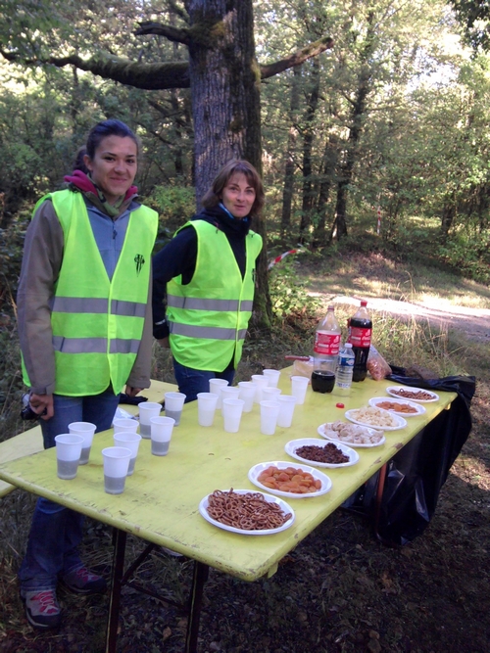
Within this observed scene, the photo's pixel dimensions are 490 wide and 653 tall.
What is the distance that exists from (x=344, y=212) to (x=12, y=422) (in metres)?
16.5

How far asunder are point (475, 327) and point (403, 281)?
611 cm

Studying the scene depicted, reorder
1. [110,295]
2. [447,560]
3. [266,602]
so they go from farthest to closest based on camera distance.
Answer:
[447,560] > [266,602] > [110,295]

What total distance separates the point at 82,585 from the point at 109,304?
1.38 m

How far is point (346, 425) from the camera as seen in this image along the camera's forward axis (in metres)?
2.51

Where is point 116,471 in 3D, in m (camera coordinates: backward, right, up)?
(-1.75, -0.41, -0.46)

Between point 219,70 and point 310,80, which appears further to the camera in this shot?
point 310,80

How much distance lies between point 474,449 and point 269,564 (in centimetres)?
437

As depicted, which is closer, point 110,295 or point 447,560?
point 110,295

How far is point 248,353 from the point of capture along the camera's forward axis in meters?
6.54

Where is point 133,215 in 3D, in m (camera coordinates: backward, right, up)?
(-2.58, -0.52, 0.52)

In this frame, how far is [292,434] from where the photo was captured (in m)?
2.50

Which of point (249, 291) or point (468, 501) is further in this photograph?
point (468, 501)

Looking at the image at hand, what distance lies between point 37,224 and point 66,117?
17324 mm

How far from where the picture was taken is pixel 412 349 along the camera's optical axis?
6.79 m

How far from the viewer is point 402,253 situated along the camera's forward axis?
18.5m

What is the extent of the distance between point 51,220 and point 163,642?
6.50 feet

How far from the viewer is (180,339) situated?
3.09 meters

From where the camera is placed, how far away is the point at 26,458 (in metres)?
1.98

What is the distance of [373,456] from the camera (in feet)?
7.48

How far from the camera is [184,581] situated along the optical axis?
3002 millimetres

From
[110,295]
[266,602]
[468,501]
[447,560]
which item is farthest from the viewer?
[468,501]

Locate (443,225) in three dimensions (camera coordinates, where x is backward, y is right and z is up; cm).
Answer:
(-1873, 674, 343)
